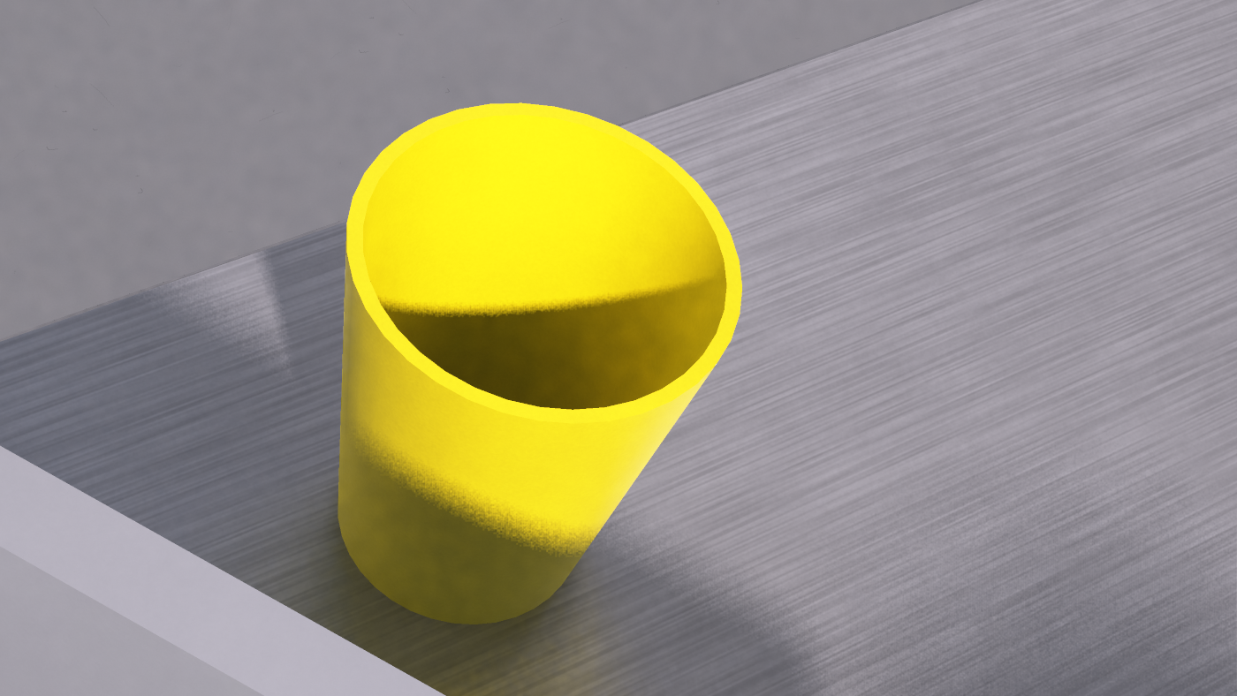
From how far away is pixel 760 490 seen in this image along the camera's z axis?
0.57 m

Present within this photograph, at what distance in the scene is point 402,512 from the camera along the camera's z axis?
0.50m

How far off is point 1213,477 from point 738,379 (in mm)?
115

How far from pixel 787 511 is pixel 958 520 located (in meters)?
0.04

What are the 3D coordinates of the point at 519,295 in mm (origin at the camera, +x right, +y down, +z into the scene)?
(-20, -11, 528)

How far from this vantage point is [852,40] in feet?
5.71

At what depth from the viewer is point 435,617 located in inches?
20.76

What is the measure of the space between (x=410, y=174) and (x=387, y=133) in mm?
1117

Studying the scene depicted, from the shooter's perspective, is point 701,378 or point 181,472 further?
point 181,472

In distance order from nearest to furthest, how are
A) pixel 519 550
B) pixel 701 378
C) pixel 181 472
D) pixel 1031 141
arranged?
pixel 701 378
pixel 519 550
pixel 181 472
pixel 1031 141

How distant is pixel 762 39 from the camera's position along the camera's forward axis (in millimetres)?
1720

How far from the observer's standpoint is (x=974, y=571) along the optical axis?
56.6 centimetres

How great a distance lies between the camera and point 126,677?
0.33 metres

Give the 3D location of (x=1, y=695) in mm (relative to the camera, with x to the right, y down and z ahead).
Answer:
(-84, 48, 351)

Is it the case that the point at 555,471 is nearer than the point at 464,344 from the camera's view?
Yes

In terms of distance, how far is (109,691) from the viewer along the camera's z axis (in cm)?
33.6

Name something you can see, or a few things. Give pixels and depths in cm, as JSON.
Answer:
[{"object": "cup", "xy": [523, 312], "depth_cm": 53.1}]

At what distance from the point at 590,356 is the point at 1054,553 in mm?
121
